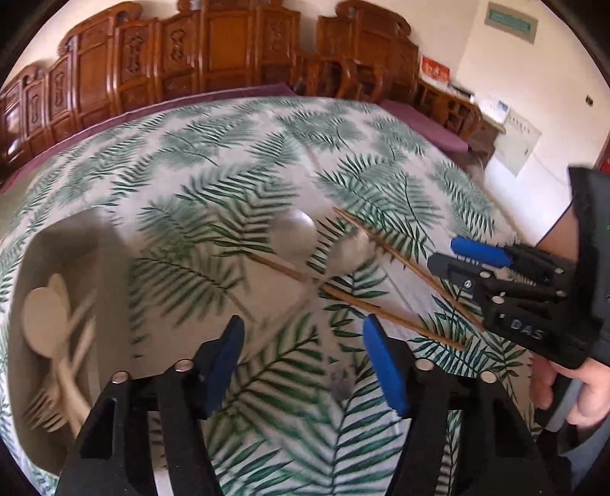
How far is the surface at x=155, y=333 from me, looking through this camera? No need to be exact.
It's 14 centimeters away.

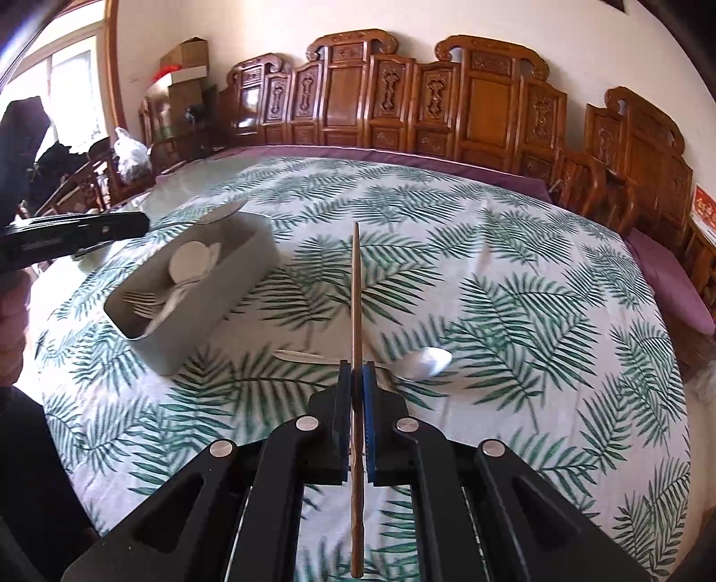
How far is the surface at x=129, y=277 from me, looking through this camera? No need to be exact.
It's 23 centimeters away.

